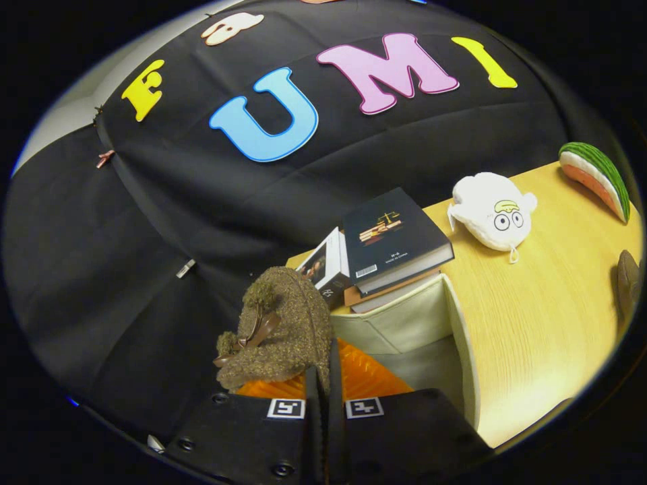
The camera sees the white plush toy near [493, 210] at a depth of 29 centimetres.
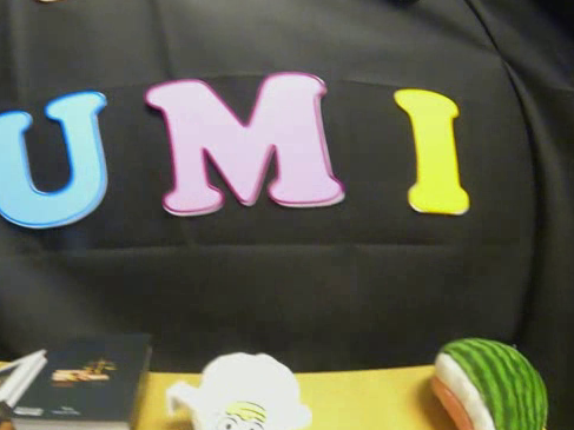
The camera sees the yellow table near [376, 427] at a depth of 48 centimetres.
